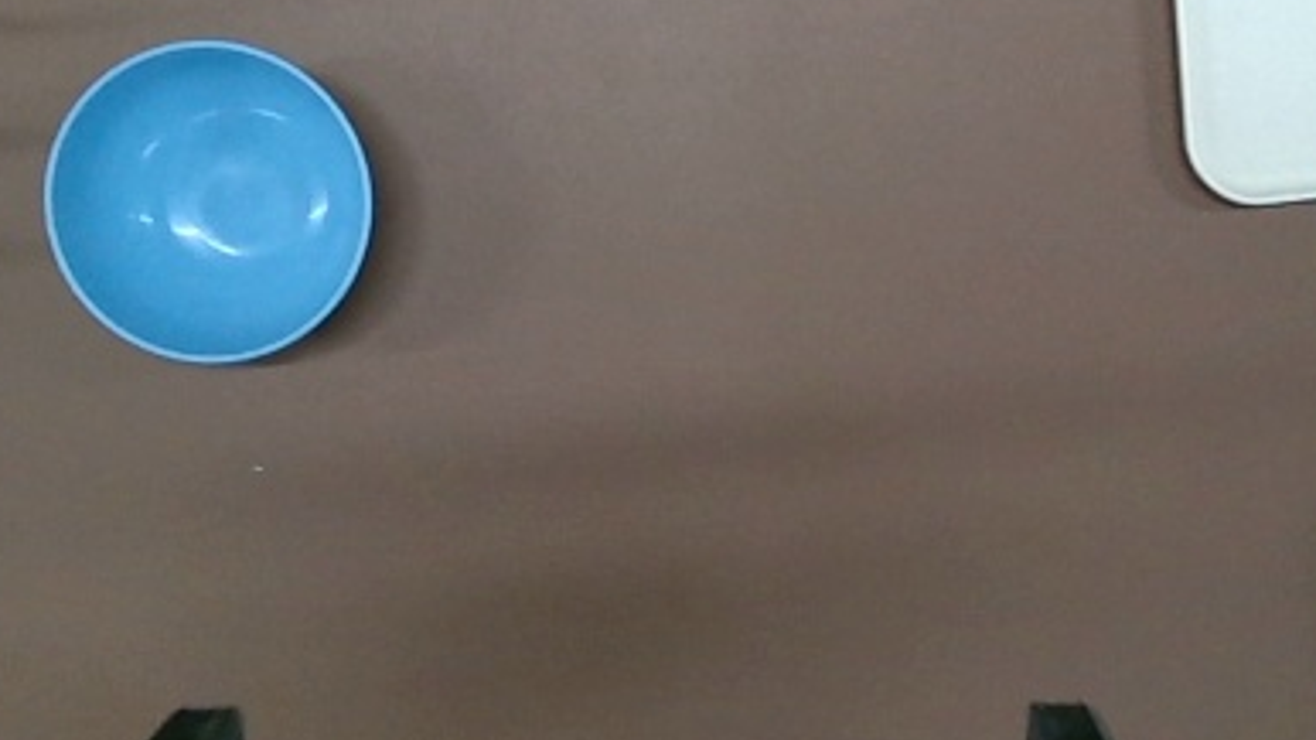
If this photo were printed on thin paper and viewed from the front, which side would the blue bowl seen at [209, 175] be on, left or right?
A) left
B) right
A)
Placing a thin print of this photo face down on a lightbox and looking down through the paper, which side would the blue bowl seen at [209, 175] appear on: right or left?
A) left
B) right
B)
